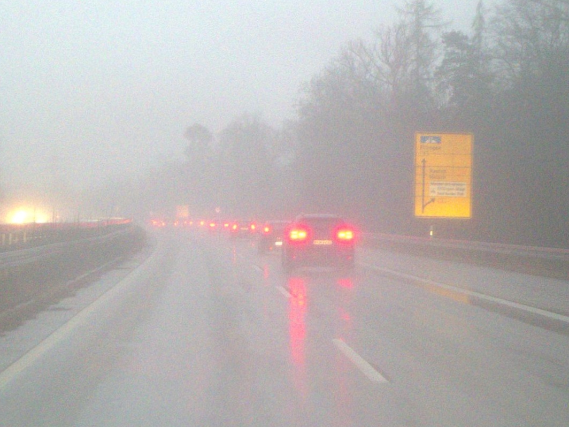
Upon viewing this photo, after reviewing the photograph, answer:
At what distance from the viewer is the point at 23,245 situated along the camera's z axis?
38.1 metres

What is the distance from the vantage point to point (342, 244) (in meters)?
48.2

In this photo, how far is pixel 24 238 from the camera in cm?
3810

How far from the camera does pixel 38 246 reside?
41180 mm

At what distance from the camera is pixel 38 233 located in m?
41.0

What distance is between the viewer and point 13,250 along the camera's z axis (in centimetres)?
3603
